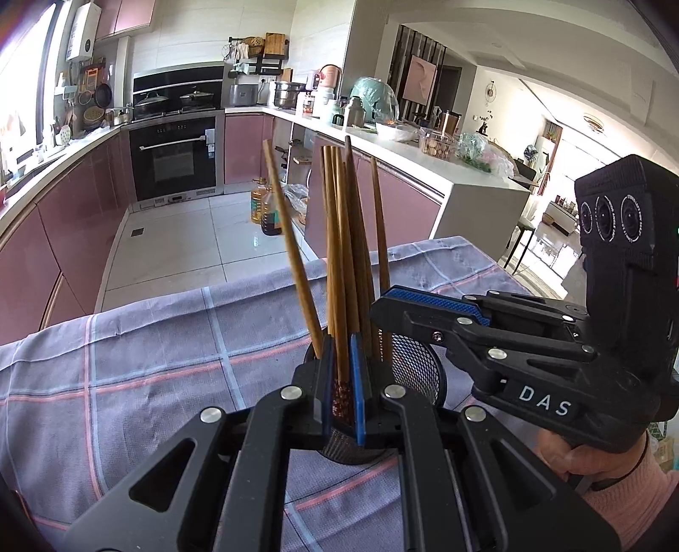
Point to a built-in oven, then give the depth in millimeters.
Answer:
(176, 159), 1712 millimeters

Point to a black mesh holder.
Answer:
[418,374]

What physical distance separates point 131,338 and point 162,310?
53 millimetres

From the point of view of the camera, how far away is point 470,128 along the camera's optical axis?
143.32 inches

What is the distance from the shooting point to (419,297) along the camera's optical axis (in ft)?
0.433

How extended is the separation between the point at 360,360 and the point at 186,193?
241.5 centimetres

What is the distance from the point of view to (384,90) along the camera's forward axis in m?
1.315

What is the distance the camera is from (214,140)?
5.862 ft

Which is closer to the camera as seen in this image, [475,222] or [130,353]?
[130,353]

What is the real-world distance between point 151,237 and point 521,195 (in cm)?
221.3

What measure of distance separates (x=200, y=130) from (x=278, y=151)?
2.371ft

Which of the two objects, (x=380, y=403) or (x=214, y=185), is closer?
(x=380, y=403)

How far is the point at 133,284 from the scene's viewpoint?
116.3 cm

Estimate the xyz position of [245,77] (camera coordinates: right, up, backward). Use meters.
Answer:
(-0.952, 1.941, -1.905)

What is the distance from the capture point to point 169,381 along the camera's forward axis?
198mm

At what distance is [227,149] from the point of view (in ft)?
6.256

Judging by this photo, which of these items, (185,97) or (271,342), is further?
(185,97)

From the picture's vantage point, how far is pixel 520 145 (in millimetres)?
4332

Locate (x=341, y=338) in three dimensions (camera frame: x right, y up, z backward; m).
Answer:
(0.000, -0.030, -0.121)

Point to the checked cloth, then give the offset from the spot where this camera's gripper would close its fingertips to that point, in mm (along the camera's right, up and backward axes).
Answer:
[127,374], offset (-218, -68, -54)

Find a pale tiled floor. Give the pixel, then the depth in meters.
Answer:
(187, 238), 1.570 meters
